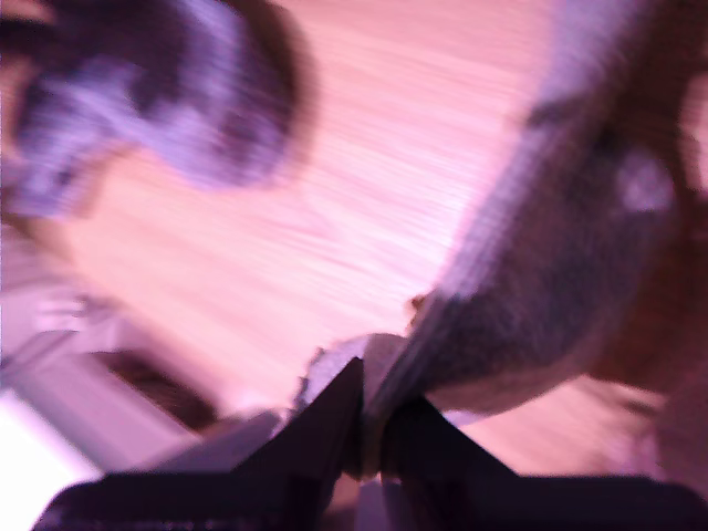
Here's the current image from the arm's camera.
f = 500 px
proximity winner the surface at (378,62) vs the surface at (665,345) ... the surface at (665,345)
the surface at (624,250) camera depth ... 158 mm
the surface at (615,349) depth (from camera) ... 169 mm
